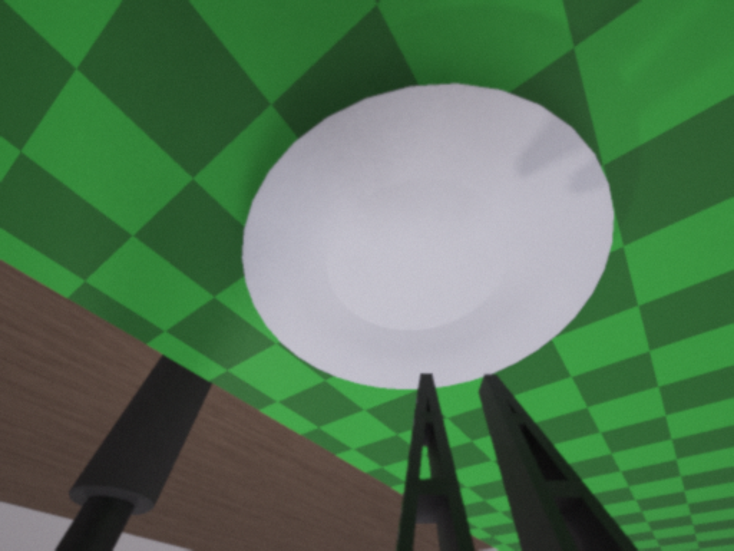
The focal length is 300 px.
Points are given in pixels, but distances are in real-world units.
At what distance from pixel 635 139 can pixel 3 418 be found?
9.898 ft

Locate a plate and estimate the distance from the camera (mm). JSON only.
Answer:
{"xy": [427, 236], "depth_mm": 156}

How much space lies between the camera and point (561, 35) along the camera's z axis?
11.1 centimetres

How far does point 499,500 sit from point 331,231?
0.434 metres

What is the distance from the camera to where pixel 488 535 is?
1.588ft

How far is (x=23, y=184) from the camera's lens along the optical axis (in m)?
0.146

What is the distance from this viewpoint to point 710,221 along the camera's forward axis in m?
0.155

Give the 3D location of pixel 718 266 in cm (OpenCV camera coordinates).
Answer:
(19.9, -0.5, 17.1)

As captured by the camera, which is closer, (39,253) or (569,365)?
(39,253)

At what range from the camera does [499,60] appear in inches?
4.55

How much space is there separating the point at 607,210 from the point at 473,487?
370mm

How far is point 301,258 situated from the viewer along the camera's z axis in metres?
0.159

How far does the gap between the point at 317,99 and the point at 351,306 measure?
0.363ft

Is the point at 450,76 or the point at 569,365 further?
the point at 569,365

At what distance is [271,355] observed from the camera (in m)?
0.220

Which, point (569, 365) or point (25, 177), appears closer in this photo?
point (25, 177)

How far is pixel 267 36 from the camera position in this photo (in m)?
0.112

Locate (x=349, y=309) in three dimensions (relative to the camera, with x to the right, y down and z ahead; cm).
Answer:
(-1.1, 2.1, 18.7)
